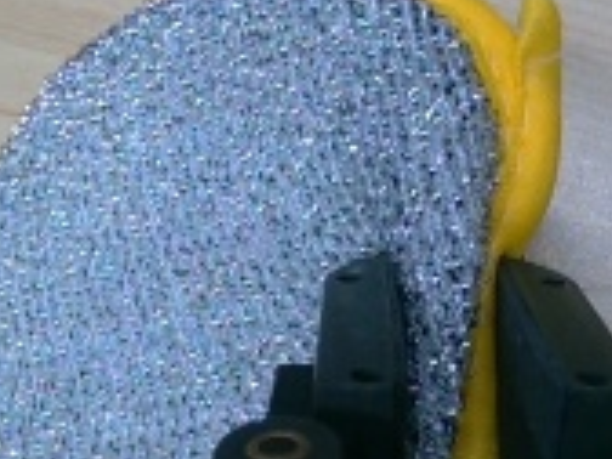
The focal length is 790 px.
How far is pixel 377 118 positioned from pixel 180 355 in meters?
0.037

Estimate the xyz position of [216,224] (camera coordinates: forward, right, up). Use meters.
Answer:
(0.098, -0.011, 0.000)

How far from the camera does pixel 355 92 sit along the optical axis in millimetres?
95

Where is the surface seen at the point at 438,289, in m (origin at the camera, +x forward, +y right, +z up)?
(0.088, 0.015, -0.007)

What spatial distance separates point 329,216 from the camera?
93 mm

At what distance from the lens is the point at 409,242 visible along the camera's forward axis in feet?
0.294

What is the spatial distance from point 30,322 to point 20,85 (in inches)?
3.83

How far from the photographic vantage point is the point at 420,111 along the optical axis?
92mm

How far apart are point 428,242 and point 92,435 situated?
0.156ft

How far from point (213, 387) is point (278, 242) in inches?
0.75

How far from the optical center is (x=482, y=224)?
0.292 ft

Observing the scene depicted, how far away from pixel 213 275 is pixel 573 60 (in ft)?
0.305

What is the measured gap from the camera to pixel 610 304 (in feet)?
0.454

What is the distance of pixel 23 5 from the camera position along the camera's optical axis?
0.193 meters

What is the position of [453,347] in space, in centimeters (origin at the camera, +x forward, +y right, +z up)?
(8.7, 1.7, -1.3)

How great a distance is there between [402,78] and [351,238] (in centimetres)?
2.0

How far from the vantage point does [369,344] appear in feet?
0.247

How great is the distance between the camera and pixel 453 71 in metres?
0.092
